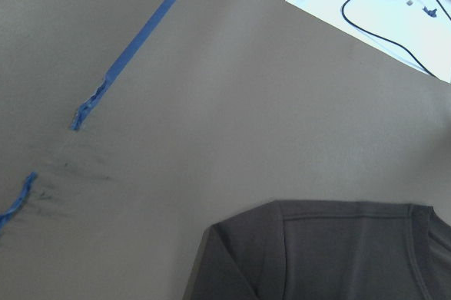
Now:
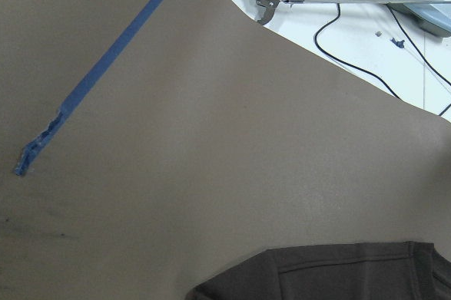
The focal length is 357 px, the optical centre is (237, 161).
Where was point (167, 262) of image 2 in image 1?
[190, 204]
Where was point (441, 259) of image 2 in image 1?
[438, 218]
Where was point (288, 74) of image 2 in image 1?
[306, 45]
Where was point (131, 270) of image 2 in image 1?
[161, 208]
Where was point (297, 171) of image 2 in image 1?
[307, 134]
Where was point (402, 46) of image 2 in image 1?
[434, 15]
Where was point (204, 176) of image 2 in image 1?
[223, 136]
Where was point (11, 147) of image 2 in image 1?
[67, 108]
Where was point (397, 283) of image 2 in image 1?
[392, 235]
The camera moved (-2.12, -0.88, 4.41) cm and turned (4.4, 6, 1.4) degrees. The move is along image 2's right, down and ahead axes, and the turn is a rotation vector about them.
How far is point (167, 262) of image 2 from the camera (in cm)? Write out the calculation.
Same point in image 1: (190, 204)
Lens distortion: small
Corrected for the turn = (190, 204) rotated by (-4.4, -6, -1.4) degrees = (152, 235)
Parallax in y = 235 − 262 = -27 px
Pixels from centre = 235 − 161 = 74 px
Depth = (focal length × move down − pixels from centre × move ahead) / parallax = (357 × (-0.88) − 74 × 4.41) / (-27) = (-314.16 − 326.34) / (-27) = -640.5 / (-27) = 23.7 cm
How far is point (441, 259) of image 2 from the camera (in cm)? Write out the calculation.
Same point in image 1: (438, 218)
Lens distortion: small
Corrected for the turn = (438, 218) rotated by (-4.4, -6, -1.4) degrees = (395, 239)
Parallax in x = 395 − 441 = -46 px
Pixels from centre = 395 − 237 = 158 px
Depth = (focal length × move right − pixels from centre × move ahead) / parallax = (357 × (-2.12) − 158 × 4.41) / (-46) = (-756.84 − 696.78) / (-46) = -1453.62 / (-46) = 31.6 cm
